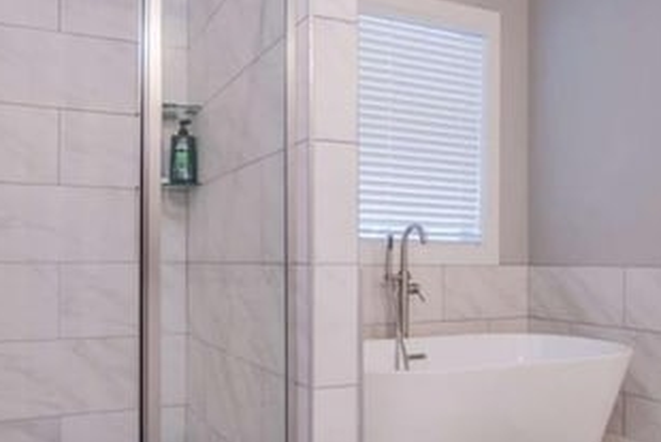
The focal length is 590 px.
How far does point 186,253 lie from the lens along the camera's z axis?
1914 mm

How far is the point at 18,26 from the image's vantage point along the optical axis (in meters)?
2.22

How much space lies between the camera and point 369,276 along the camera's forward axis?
2866mm

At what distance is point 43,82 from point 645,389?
113 inches

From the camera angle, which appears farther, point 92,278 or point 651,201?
point 651,201

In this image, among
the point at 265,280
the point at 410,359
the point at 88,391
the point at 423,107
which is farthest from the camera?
the point at 423,107

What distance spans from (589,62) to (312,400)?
244cm

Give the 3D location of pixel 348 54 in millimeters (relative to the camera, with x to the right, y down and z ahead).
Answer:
(34, -411, 1547)

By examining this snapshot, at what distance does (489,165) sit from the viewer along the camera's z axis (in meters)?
3.29

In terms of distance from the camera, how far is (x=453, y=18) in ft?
10.6

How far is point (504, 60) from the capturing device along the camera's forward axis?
11.1 feet

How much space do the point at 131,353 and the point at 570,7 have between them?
8.95 ft

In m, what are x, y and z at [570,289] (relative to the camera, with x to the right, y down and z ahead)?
(1.17, 0.35, 3.10)

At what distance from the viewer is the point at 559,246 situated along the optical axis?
3182mm

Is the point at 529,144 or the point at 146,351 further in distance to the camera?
the point at 529,144

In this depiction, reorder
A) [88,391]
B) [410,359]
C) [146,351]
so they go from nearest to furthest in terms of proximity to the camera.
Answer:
[146,351] < [88,391] < [410,359]

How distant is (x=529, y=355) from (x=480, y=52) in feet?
5.24

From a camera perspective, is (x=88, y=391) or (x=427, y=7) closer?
(x=88, y=391)

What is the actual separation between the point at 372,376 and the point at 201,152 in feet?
3.04

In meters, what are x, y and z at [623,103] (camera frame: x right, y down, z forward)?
(1.32, -0.52, 2.98)

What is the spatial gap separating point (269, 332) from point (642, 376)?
196 cm

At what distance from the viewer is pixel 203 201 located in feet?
6.41

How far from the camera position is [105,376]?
227cm
